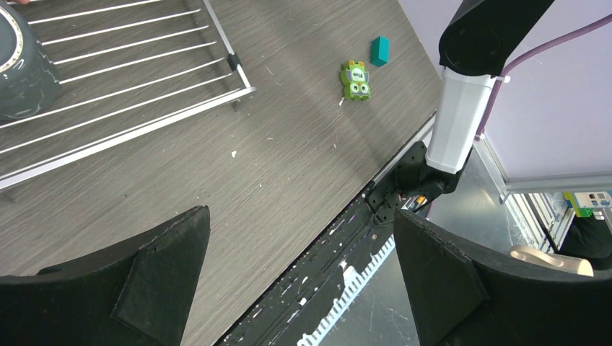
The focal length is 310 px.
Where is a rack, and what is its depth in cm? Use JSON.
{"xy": [145, 59], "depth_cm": 42.1}
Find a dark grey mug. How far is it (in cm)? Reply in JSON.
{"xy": [28, 72], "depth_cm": 26.7}
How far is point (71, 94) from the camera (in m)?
0.378
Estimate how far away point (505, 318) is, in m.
0.066
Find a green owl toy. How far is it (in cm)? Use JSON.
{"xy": [353, 75], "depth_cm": 57.6}
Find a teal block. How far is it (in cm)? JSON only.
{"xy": [379, 58], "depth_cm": 60.9}
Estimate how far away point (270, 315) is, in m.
0.472
